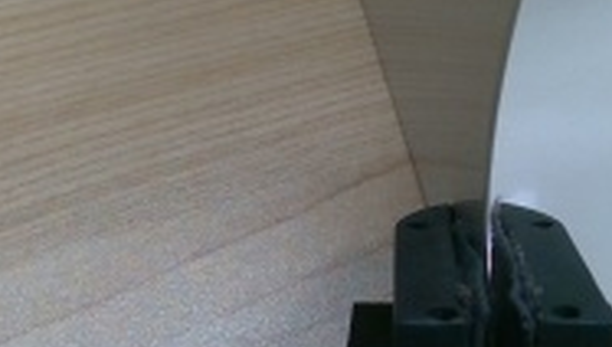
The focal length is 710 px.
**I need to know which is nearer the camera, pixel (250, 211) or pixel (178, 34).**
pixel (250, 211)

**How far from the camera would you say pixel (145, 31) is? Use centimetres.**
approximately 14.5 cm

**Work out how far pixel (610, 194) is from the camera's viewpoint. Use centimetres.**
approximately 11.7 cm

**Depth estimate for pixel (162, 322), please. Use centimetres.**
approximately 11.0 cm

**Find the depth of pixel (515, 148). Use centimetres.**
approximately 12.3 cm

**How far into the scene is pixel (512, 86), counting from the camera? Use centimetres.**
approximately 13.9 cm

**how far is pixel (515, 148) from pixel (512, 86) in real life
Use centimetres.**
approximately 2.1 cm

